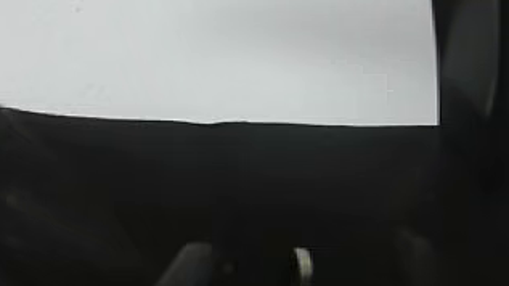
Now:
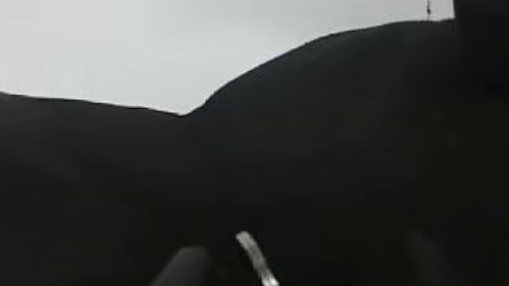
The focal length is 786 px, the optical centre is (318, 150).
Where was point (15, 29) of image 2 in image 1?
out of view
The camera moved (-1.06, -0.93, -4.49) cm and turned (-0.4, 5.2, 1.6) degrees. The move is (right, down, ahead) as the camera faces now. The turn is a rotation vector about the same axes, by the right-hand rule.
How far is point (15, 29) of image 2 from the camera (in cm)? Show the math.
Same point in image 1: out of view, so can't triangulate
Estimated depth: about 32.4 cm
